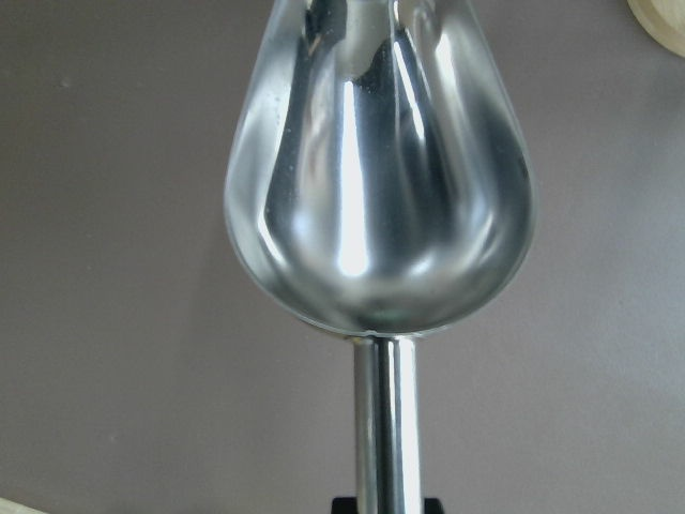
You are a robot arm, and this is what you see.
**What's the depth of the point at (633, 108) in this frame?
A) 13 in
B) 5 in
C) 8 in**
A

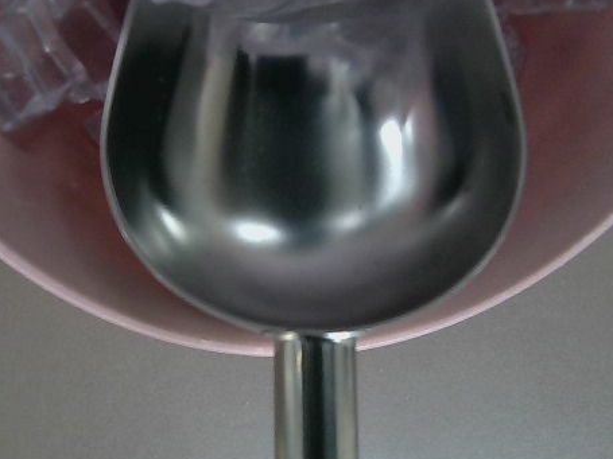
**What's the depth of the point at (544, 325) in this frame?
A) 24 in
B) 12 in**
B

